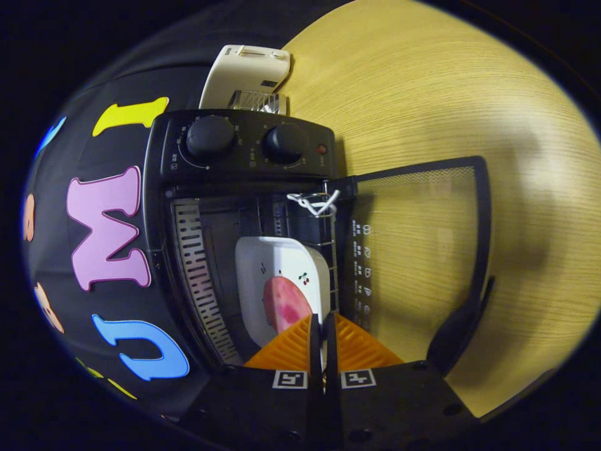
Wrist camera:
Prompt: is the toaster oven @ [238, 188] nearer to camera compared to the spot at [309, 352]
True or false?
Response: false

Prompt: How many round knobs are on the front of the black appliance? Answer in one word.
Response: Two

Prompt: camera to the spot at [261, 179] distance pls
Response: 15.5 cm

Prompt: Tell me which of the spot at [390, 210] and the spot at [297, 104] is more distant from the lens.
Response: the spot at [297, 104]

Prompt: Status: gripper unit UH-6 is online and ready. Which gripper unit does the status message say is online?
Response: The unit that is online is UH-6.

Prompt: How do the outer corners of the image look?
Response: The corners are dark, with a curved fisheye view in the middle.

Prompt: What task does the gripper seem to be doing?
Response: Moving a dish at the toaster oven

